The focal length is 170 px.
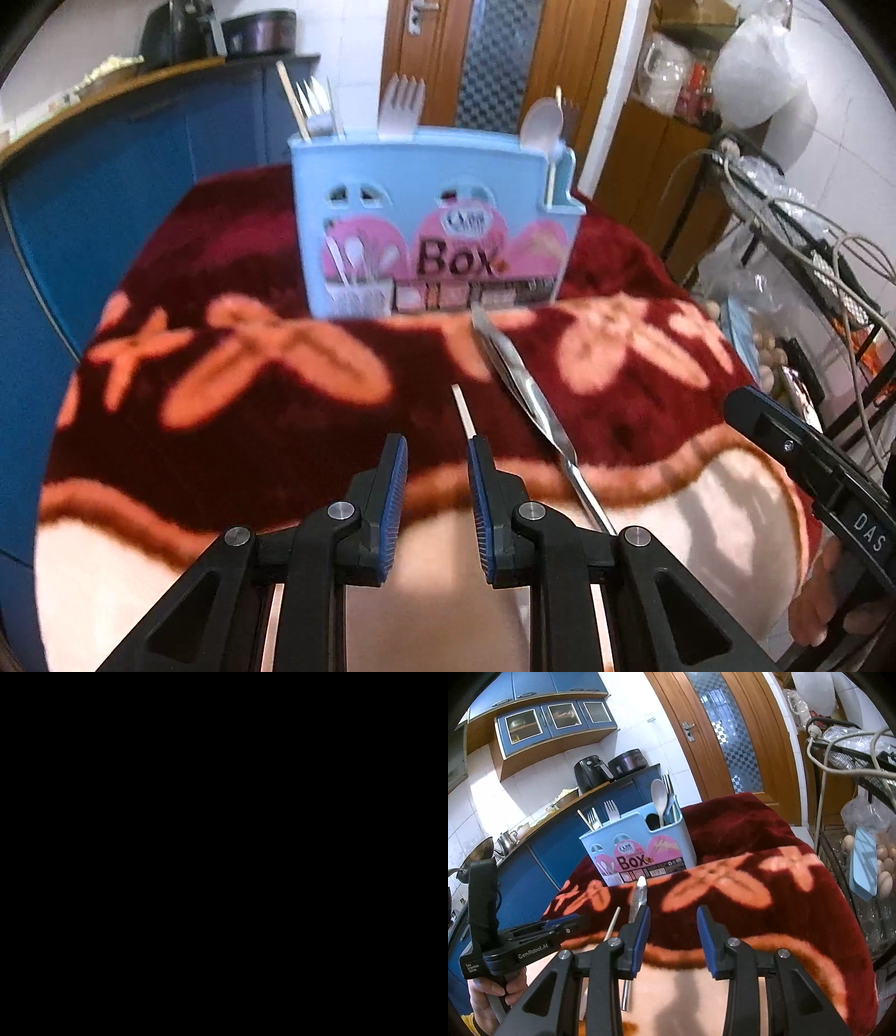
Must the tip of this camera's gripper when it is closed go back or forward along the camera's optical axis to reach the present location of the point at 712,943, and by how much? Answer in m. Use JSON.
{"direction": "back", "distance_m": 0.049}

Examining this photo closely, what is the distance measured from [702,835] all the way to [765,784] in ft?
3.825

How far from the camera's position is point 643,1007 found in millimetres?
118

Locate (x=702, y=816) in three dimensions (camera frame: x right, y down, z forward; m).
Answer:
(0.075, -0.125, 0.416)

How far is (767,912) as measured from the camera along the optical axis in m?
0.154

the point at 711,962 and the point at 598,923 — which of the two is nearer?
the point at 711,962

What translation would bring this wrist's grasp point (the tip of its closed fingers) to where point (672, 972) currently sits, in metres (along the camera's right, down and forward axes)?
(-0.002, 0.065, 0.014)

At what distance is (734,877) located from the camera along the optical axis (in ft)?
0.698

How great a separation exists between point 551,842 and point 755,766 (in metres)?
1.419

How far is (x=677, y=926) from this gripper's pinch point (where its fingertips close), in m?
0.067

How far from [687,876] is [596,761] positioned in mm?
1223

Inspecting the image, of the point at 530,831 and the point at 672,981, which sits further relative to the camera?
the point at 530,831

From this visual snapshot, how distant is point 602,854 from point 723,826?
0.789 ft

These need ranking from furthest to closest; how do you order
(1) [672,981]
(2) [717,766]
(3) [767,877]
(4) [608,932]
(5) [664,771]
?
(5) [664,771], (2) [717,766], (4) [608,932], (3) [767,877], (1) [672,981]

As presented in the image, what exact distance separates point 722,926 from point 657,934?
113 millimetres

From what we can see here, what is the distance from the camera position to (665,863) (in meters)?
0.276

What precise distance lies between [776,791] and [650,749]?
44.12 inches

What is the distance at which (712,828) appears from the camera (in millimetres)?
345

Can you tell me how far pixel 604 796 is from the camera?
2.938ft

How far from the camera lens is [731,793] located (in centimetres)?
128.1

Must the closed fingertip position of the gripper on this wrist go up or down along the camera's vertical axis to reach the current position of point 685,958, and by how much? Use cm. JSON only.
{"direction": "down", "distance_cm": 5.3}

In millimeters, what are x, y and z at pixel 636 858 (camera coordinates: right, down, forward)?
(-58, -12, 276)

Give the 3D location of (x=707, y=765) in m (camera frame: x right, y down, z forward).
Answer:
(0.283, -0.814, 1.195)

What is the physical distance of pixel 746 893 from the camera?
0.185 meters

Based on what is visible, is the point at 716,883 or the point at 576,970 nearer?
the point at 576,970

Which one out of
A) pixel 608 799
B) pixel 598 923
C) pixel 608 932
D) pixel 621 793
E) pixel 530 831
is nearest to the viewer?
pixel 608 932

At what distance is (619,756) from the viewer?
113.3 centimetres
